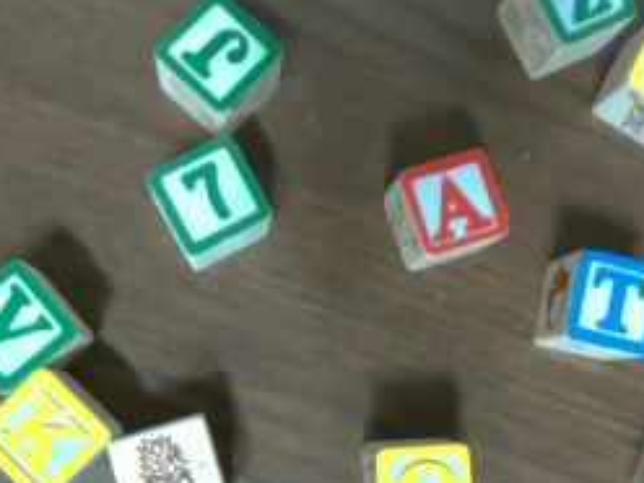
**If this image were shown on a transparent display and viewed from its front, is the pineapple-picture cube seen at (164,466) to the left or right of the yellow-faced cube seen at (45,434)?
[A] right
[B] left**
[A] right

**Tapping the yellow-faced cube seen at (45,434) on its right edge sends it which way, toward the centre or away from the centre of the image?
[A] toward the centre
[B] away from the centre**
[B] away from the centre

